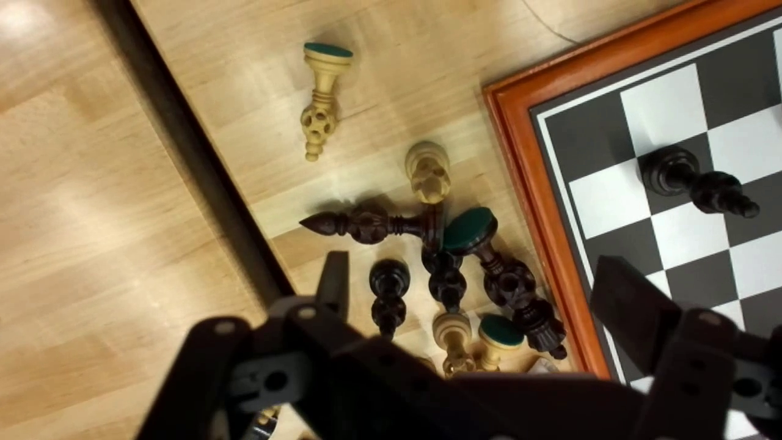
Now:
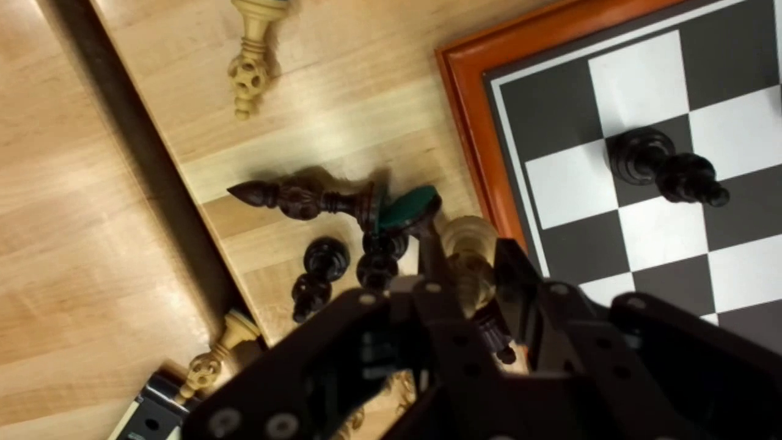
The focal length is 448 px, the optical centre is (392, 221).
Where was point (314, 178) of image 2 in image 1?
[377, 205]
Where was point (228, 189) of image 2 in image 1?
[300, 222]
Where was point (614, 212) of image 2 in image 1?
[648, 220]
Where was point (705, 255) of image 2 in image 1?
[727, 251]
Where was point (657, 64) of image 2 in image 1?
[678, 92]
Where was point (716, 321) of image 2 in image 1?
[737, 307]
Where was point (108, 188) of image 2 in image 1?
[184, 230]
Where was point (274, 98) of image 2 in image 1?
[338, 139]
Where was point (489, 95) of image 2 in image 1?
[535, 127]
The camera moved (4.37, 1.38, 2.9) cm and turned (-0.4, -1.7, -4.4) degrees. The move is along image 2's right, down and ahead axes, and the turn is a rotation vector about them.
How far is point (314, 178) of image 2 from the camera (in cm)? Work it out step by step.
Same point in image 1: (377, 205)
Lens distortion: small
With the camera's turn undone = (377, 205) rotated by (0.4, 1.7, 4.4) degrees = (392, 201)
Disparity in x = 392 - 314 = 78 px
Pixels from centre = 392 - 392 = 0 px
Depth = (focal length × move right - pixels from centre × move ahead) / disparity = (448 × 4.37 - 0 × 2.9) / 78 = (1957.76 - 0) / 78 = 1957.76 / 78 = 25.1 cm
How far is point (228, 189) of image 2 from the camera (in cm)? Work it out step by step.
Same point in image 1: (300, 222)
Lens distortion: small
With the camera's turn undone = (300, 222) rotated by (0.4, 1.7, 4.4) degrees = (314, 212)
Disparity in x = 314 - 228 = 86 px
Pixels from centre = 314 - 392 = -78 px
Depth = (focal length × move right - pixels from centre × move ahead) / disparity = (448 × 4.37 - (-78) × 2.9) / 86 = (1957.76 - (-226.2)) / 86 = 2183.96 / 86 = 25.4 cm
